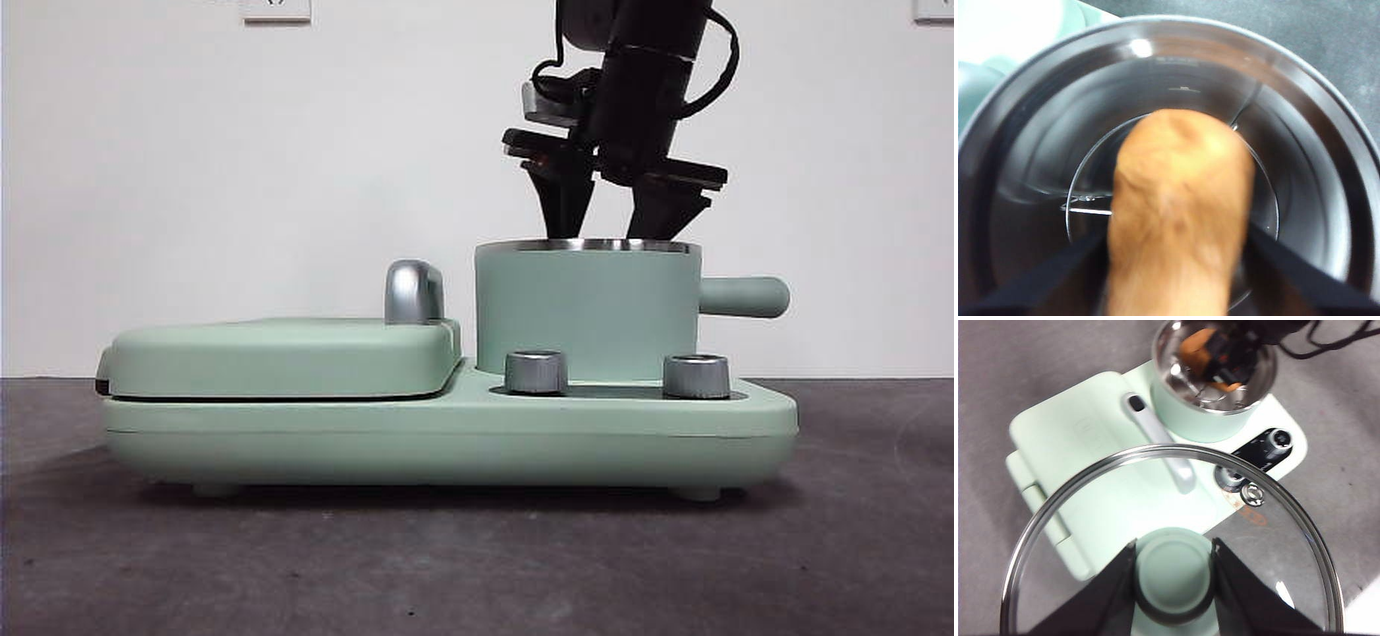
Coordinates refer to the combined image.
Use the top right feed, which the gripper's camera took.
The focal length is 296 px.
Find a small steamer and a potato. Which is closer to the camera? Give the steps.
Small steamer: at (1327, 165), depth: about 10.7 cm
Potato: at (1179, 210), depth: about 8.6 cm
Comparison: 8.6 < 10.7
Closer to the camera: potato
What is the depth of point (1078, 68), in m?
0.111
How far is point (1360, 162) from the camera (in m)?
0.100
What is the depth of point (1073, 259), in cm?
8.8
